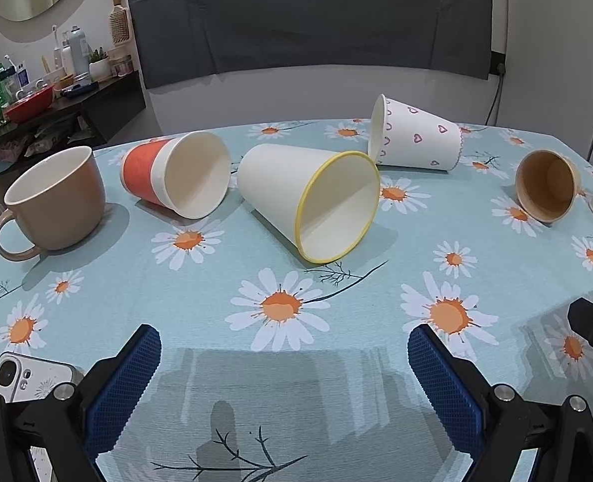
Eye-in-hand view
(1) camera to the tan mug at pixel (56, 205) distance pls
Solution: 19.3 centimetres
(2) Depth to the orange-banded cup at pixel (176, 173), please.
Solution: 22.3 centimetres
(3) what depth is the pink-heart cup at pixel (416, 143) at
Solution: 27.2 centimetres
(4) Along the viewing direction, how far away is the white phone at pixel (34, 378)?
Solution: 11.9 centimetres
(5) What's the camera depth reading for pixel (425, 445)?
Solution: 11.3 centimetres
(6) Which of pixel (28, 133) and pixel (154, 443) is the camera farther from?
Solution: pixel (28, 133)
